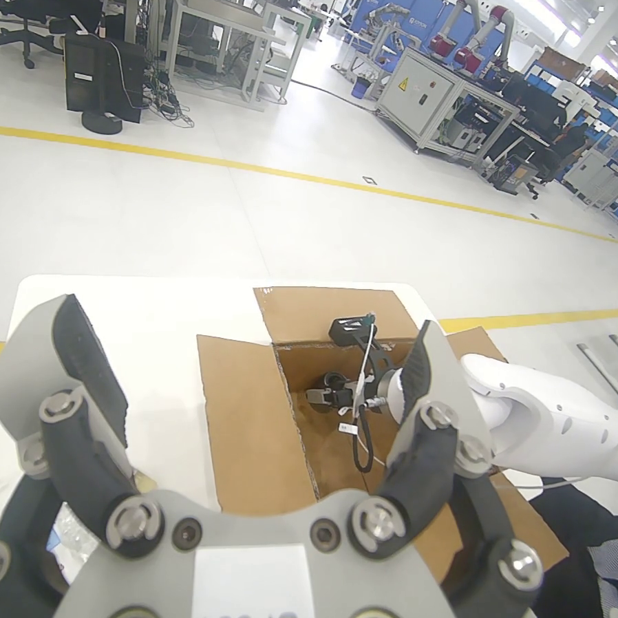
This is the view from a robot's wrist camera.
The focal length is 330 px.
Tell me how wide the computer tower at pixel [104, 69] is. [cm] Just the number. 47
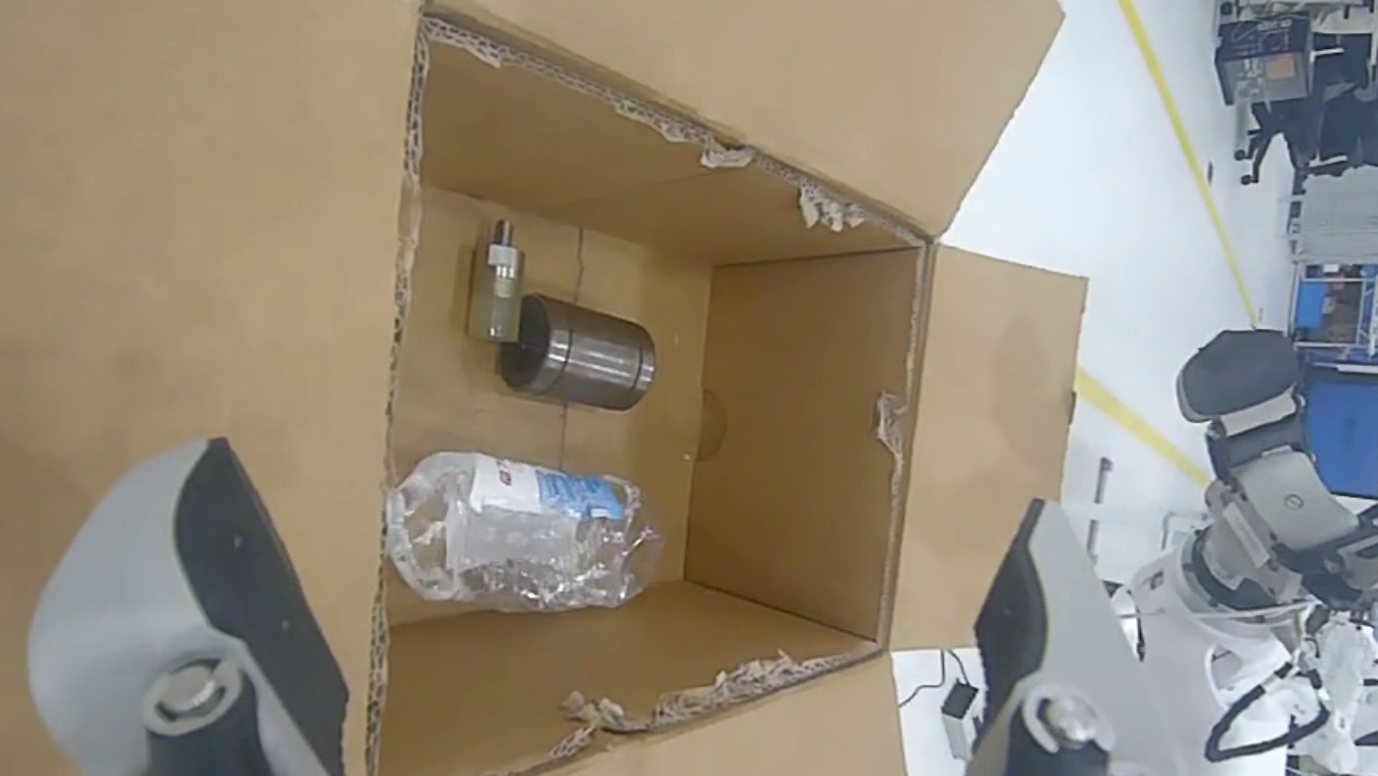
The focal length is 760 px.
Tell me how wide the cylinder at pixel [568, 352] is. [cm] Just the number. 5
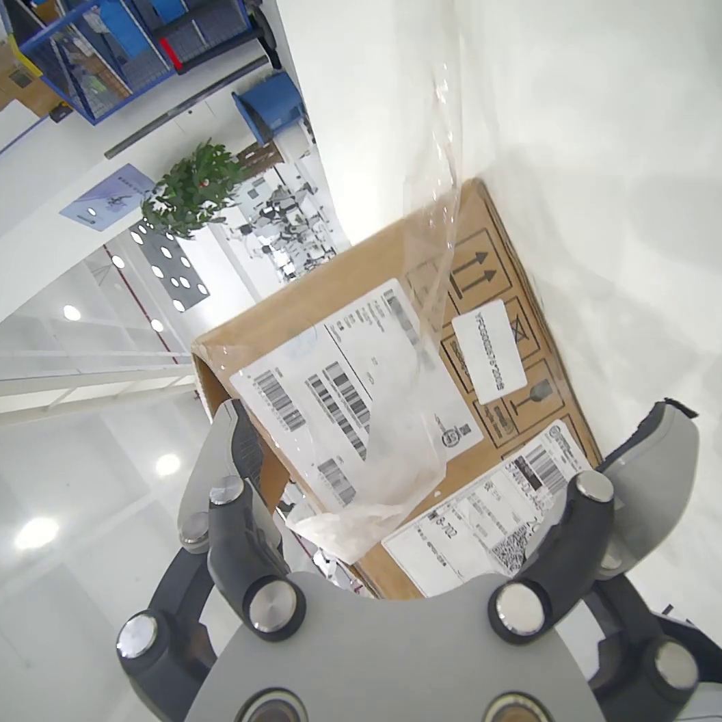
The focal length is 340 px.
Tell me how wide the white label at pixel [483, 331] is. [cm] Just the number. 3
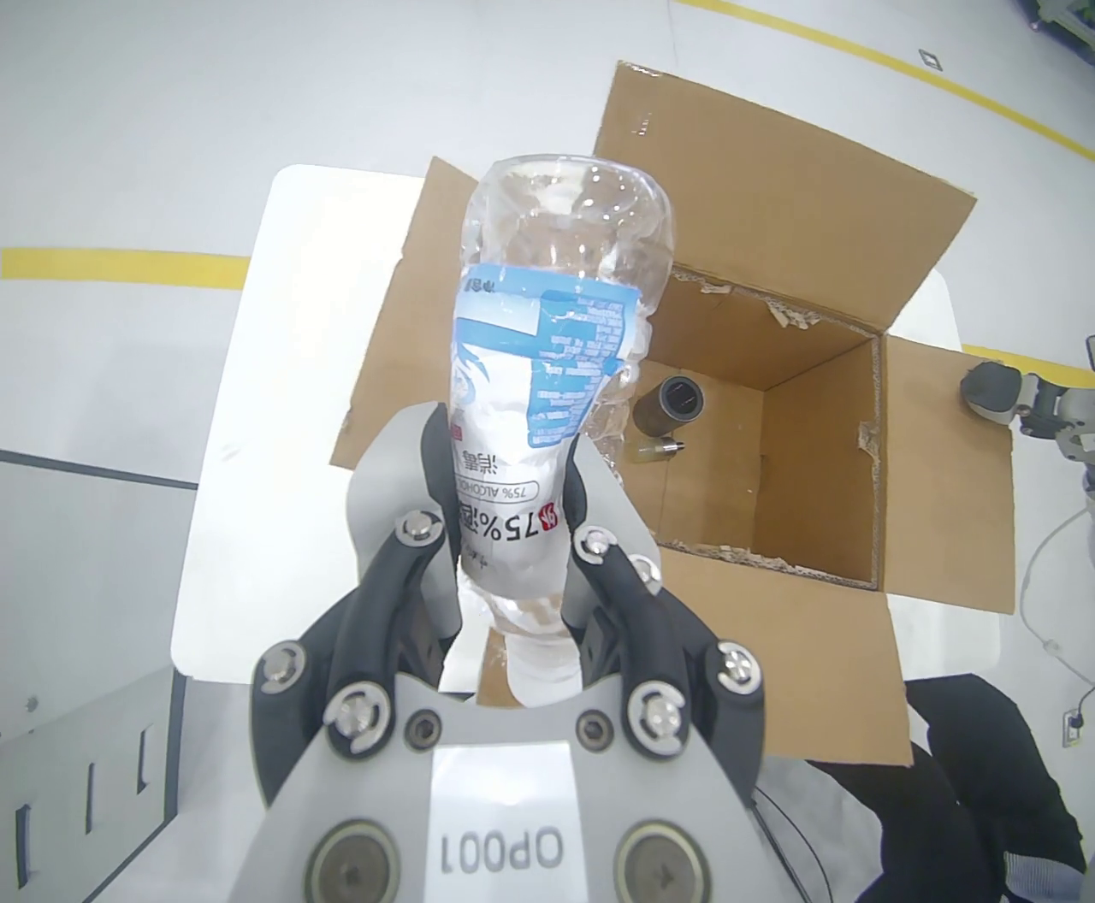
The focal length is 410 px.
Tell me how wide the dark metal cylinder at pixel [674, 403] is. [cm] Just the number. 5
